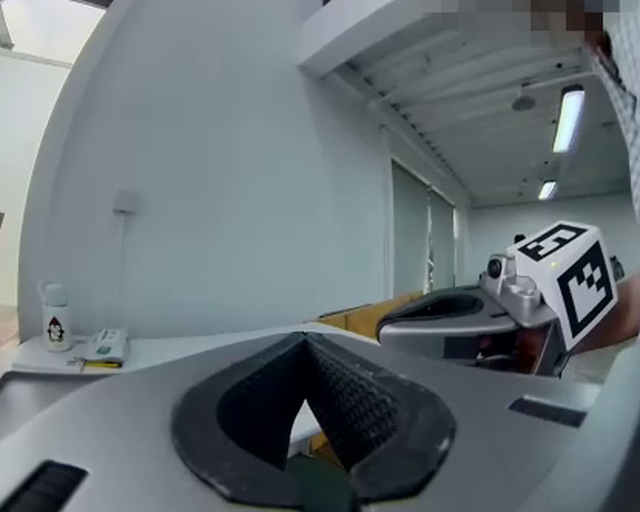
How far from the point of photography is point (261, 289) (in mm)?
1168

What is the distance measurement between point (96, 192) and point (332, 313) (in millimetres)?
1413

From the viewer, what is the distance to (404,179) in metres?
2.909

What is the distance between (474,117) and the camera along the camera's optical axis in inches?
79.85

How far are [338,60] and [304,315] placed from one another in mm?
1687

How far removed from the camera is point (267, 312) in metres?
1.202

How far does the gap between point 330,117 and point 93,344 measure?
5.849 feet

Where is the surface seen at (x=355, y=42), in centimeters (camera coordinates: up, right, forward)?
(131.5, 25.5, 110.1)

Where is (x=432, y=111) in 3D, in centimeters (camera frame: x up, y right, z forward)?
(145.6, 120.5, 204.3)

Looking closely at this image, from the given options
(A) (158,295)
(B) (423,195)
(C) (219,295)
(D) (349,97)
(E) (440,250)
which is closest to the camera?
(A) (158,295)

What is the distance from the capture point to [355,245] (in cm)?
175.8

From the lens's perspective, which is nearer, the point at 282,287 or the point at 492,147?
the point at 282,287

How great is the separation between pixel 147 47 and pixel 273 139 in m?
0.796

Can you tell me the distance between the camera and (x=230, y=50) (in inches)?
35.98

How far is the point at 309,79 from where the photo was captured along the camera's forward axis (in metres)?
1.346

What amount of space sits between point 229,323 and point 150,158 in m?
0.808

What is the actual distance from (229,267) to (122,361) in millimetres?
608

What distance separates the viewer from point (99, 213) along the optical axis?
628 millimetres

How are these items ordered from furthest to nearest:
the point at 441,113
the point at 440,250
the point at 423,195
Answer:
the point at 440,250
the point at 423,195
the point at 441,113

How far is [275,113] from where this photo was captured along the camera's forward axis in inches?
45.89

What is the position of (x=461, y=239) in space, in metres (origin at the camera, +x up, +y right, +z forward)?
(0.283, 3.011, 4.612)

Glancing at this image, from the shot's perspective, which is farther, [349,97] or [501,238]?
[501,238]
